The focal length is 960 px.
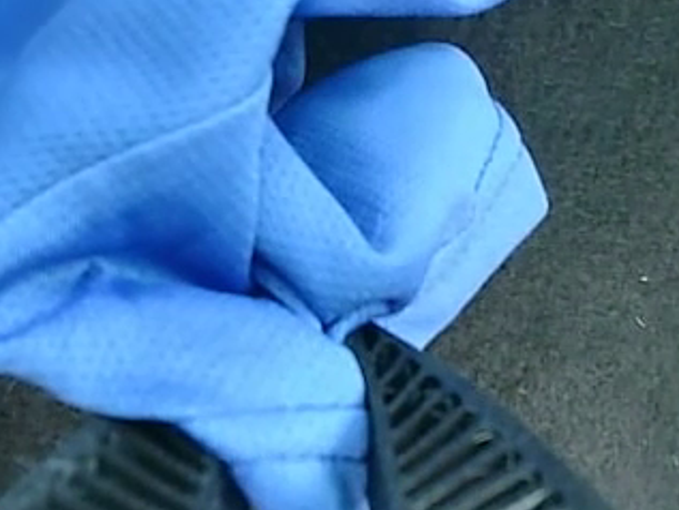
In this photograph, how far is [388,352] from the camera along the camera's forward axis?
119 mm

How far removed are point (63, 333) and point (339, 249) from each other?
3.5 cm

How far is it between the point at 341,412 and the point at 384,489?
0.014 m

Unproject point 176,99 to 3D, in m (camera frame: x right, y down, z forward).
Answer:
(-0.018, -0.017, 0.109)

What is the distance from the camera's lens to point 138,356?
105mm

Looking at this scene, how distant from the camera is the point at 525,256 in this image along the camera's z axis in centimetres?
18.4

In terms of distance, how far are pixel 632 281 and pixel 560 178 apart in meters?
0.025

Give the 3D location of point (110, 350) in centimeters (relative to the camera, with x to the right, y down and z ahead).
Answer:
(-2.4, 1.0, 10.5)

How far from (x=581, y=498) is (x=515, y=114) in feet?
0.321

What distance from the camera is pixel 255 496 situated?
0.110 m

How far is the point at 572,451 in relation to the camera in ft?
0.632

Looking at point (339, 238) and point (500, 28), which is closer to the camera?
point (339, 238)

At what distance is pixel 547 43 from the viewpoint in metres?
0.176

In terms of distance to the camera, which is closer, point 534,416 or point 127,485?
point 127,485

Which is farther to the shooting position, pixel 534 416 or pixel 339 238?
pixel 534 416

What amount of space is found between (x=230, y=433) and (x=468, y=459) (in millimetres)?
26

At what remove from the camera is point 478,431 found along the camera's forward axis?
105 millimetres

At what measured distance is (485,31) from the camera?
0.175 meters

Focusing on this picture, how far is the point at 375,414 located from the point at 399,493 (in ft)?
0.041

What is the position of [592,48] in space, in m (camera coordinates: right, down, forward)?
(0.047, -0.039, 0.177)

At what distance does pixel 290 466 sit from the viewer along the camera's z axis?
4.31 inches
